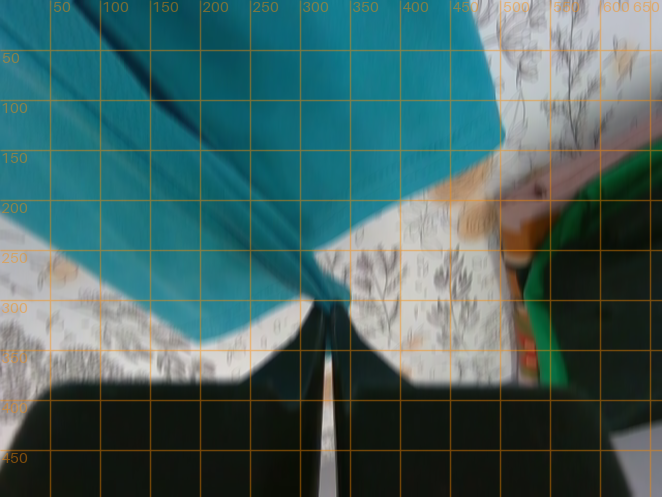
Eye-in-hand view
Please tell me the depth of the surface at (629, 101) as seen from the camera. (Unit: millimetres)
210 millimetres
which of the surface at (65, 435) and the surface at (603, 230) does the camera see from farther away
The surface at (603, 230)
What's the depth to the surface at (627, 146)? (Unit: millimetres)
208 millimetres
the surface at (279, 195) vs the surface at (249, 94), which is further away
The surface at (279, 195)
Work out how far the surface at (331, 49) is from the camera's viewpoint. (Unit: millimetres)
149 millimetres
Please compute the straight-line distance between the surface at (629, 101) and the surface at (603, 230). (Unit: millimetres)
87 millimetres
